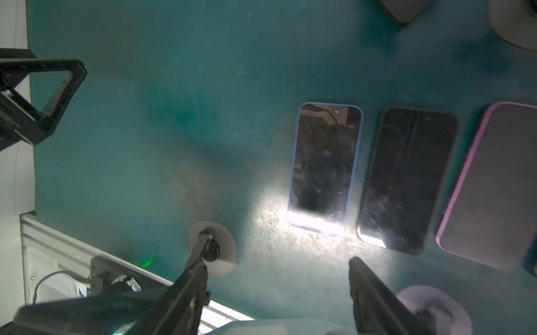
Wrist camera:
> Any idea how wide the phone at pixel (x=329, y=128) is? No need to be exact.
3 in
